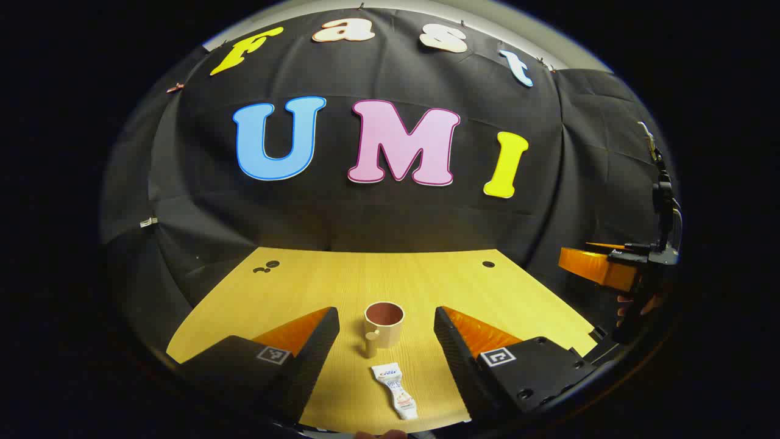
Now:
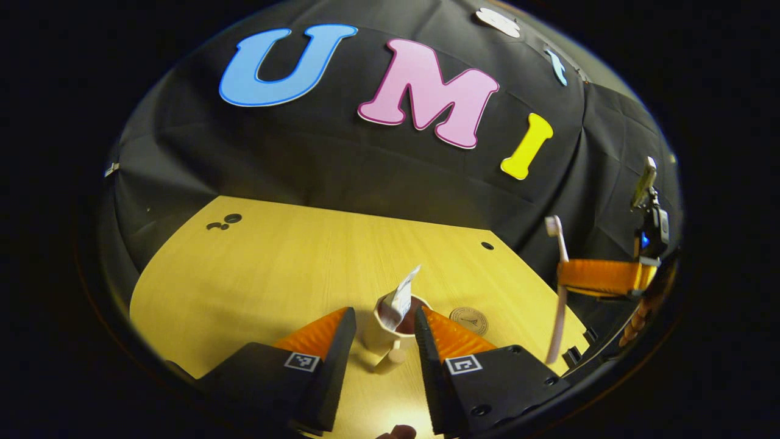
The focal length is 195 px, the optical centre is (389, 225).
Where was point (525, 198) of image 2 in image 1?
[520, 212]
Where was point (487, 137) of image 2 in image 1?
[462, 169]
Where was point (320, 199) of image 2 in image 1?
[338, 244]
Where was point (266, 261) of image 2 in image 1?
[299, 292]
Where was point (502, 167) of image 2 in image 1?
[485, 191]
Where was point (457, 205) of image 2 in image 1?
[454, 233]
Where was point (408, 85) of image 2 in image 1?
[380, 145]
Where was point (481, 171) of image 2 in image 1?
[465, 199]
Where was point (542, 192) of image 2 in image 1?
[537, 202]
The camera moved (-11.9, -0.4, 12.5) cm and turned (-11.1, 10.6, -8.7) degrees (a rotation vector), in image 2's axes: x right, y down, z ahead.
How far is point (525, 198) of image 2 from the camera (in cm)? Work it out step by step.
Same point in image 1: (520, 212)
Lens distortion: too large to triangulate
Depth by eye ≈ 66.9 cm
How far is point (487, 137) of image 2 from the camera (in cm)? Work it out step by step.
Same point in image 1: (462, 169)
Lens distortion: too large to triangulate
Depth by eye ≈ 47.9 cm
